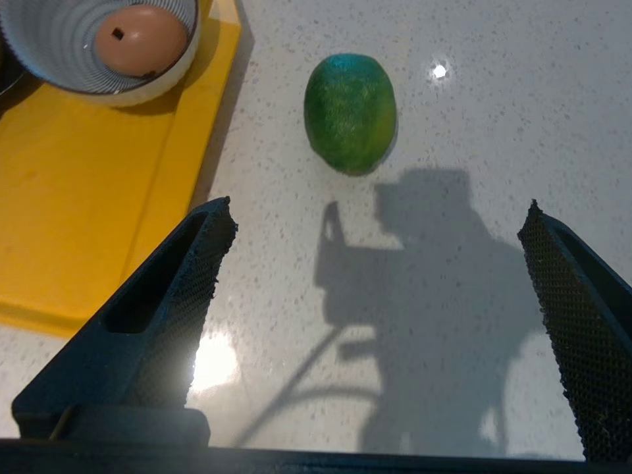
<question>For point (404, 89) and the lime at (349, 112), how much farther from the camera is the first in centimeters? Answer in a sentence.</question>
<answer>That's about 6.5cm.</answer>
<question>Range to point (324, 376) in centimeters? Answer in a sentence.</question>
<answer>Its depth is about 30.9cm.</answer>
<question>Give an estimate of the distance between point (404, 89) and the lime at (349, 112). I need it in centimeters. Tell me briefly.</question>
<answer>Straight line: 9.1cm.</answer>
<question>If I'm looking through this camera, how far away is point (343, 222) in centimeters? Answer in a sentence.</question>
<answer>Point (343, 222) sits about 32.4cm away.</answer>
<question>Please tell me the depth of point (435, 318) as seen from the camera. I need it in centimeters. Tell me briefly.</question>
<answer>Around 31.8cm.</answer>
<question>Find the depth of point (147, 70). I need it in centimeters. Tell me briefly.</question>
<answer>Maybe 29.0cm.</answer>
